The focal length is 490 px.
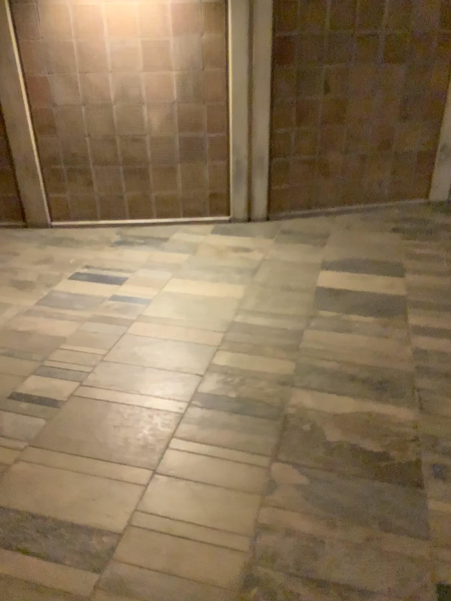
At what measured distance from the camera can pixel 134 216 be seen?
15.3 feet

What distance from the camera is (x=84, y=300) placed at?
3.37 metres

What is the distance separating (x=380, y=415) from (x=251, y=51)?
125 inches

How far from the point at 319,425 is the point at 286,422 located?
15 cm

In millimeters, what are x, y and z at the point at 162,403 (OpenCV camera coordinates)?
(-305, 537, 2398)

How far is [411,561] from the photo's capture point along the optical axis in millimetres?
1651

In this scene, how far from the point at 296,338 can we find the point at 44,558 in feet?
5.65

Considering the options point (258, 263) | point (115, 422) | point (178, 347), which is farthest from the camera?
point (258, 263)

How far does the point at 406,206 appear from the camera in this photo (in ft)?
16.3

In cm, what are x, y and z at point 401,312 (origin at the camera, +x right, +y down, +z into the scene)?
(112, 12, 312)

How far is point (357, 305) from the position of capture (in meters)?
3.23

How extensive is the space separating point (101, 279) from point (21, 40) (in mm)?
2056

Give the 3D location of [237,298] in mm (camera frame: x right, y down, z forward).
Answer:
(87, 29, 3357)

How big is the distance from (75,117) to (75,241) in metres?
1.07

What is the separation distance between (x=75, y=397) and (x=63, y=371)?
252 mm

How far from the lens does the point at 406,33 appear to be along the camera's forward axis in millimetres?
4258

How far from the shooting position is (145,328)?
3021mm

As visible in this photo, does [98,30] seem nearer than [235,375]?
No

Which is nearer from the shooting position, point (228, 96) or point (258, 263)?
point (258, 263)

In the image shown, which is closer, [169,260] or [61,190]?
[169,260]

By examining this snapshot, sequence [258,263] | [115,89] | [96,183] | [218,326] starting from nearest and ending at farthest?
[218,326] < [258,263] < [115,89] < [96,183]

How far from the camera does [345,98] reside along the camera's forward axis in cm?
440

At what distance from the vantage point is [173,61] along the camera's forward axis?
160 inches
